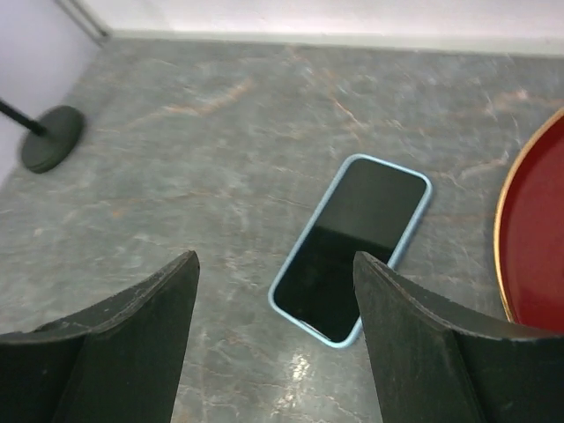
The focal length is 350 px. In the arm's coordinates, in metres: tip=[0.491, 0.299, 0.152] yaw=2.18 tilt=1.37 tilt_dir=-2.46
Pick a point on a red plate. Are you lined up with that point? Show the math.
Red plate: at (530, 216)
Going straight down, the gripper lands at: (335, 315)
Error right in the image ≈ 0.142 m
Error up in the image ≈ 0.057 m
Image right, in the arm's axes = (cos(yaw), sin(yaw)) = (cos(2.18), sin(2.18)) = (-0.572, 0.820)
Image up, in the arm's axes = (-sin(yaw), cos(yaw)) = (-0.820, -0.572)
Move = error right · image right + error up · image up = 0.142 · (-0.572, 0.820) + 0.057 · (-0.820, -0.572) = (-0.128, 0.084) m
Target = tip + move = (0.491, 0.299) + (-0.128, 0.084) = (0.363, 0.383) m
Length of the move = √((-0.128)² + 0.084²) = 0.153 m
Lined up (within 0.02 m)? 0.153 ≥ 0.02, so no
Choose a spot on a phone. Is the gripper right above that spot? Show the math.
Phone: at (373, 204)
Going straight down, the gripper lands at: (335, 315)
Error right in the image ≈ 0.039 m
Error up in the image ≈ 0.084 m
Image right, in the arm's axes = (cos(yaw), sin(yaw)) = (cos(2.18), sin(2.18)) = (-0.572, 0.820)
Image up, in the arm's axes = (-sin(yaw), cos(yaw)) = (-0.820, -0.572)
Move = error right · image right + error up · image up = 0.039 · (-0.572, 0.820) + 0.084 · (-0.820, -0.572) = (-0.091, -0.016) m
Target = tip + move = (0.491, 0.299) + (-0.091, -0.016) = (0.400, 0.283) m
Length of the move = √((-0.091)² + (-0.016)²) = 0.092 m
Lined up (within 0.02 m)? 0.092 ≥ 0.02, so no
